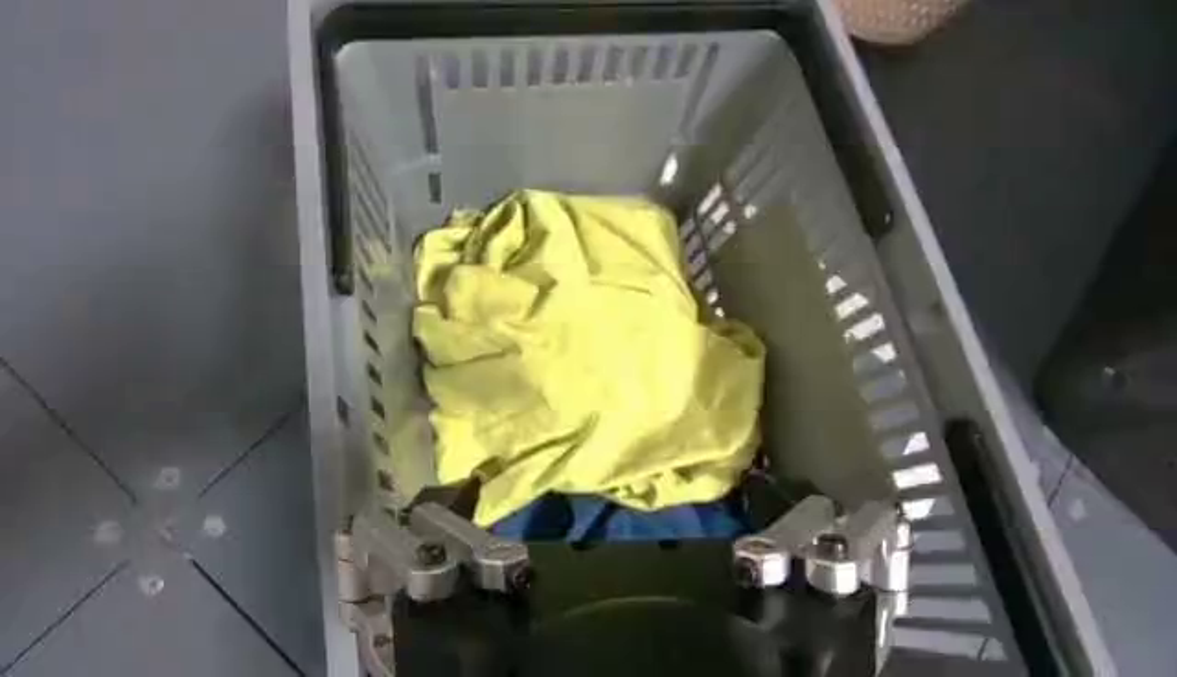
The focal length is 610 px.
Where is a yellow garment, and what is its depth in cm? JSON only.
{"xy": [594, 389], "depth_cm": 40.7}
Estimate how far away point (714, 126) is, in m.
0.45
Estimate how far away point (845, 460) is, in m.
0.37
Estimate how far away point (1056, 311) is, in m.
0.60
